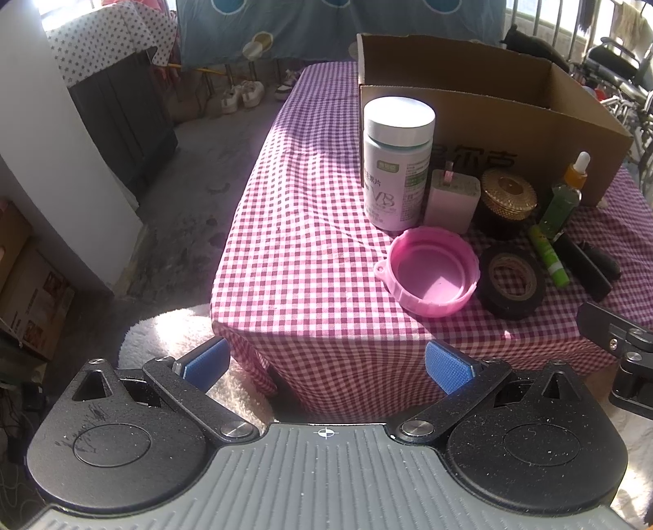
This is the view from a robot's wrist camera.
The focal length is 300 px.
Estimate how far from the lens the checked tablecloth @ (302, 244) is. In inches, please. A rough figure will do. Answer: 10in
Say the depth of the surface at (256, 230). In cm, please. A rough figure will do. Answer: 26cm
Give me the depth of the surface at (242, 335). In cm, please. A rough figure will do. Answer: 21cm
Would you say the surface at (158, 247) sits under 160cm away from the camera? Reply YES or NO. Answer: YES
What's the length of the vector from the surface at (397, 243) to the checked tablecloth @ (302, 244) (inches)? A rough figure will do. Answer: 3in
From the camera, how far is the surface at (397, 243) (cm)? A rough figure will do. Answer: 22cm
